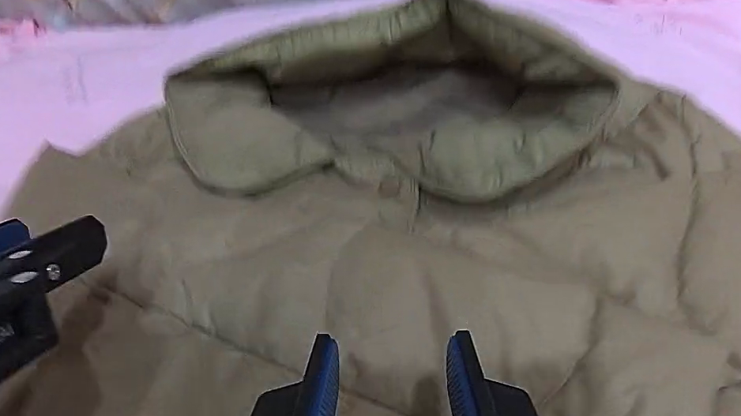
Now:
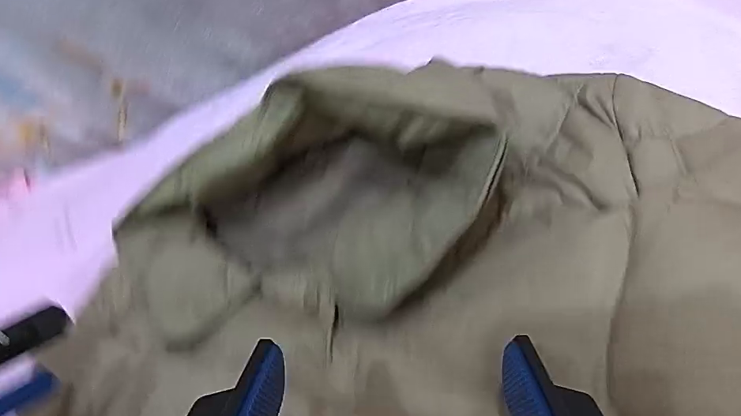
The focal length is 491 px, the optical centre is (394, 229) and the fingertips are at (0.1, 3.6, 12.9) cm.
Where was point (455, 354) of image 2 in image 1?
[545, 246]
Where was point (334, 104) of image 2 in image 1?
[480, 22]
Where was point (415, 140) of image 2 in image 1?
[542, 76]
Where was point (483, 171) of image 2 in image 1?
[595, 115]
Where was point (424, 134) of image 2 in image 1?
[553, 73]
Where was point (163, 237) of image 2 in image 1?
[230, 94]
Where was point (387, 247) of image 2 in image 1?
[494, 152]
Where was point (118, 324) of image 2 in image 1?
[139, 173]
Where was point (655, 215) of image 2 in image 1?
[709, 191]
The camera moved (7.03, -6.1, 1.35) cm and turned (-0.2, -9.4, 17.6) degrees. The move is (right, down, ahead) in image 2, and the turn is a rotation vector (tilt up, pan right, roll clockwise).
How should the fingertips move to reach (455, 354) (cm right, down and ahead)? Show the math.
In image 1: (545, 246)
Lens distortion: small
Without the rotation = (545, 246) rotated by (0.2, 9.4, -17.6) degrees = (635, 183)
Disparity in x = 635 - 455 = 180 px
Pixels from centre = 635 - 394 = 241 px
Depth = (focal length · move right - pixels from centre · move ahead) / disparity = (491 · 7.03 - 241 · 1.35) / 180 = (3451.73 - 325.35) / 180 = 3126.38 / 180 = 17.4 cm
Right of the camera = (x - centre x) · depth / focal length = (455 - 394) · 17.4 / 491 = 2.2 cm
Down from the camera = (y - centre y) · depth / focal length = (354 - 229) · 17.4 / 491 = 4.4 cm
From the fingertips = (right, down, depth) - fingertips = (2.2, 4.4, 17.4) - (0.1, 3.6, 12.9) = (2.1, 0.8, 4.5) cm
Between the fingers? no
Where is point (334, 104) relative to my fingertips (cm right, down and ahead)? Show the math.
In image 1: (480, 22)
Lens distortion: noticeable, but triangulation still works here
Without the rotation = (480, 22) rotated by (0.2, 9.4, -17.6) degrees = (494, -16)
Disparity in x = 494 - 334 = 160 px
Pixels from centre = 494 - 394 = 100 px
Depth = (focal length · move right - pixels from centre · move ahead) / disparity = (491 · 7.03 - 100 · 1.35) / 160 = (3451.73 - 135) / 160 = 3316.73 / 160 = 20.7 cm
Right of the camera = (x - centre x) · depth / focal length = (334 - 394) · 20.7 / 491 = -2.5 cm
Down from the camera = (y - centre y) · depth / focal length = (104 - 229) · 20.7 / 491 = -5.3 cm
From the fingertips = (right, down, depth) - fingertips = (-2.5, -5.3, 20.7) - (0.1, 3.6, 12.9) = (-2.6, -8.9, 7.8) cm
Between the fingers? no
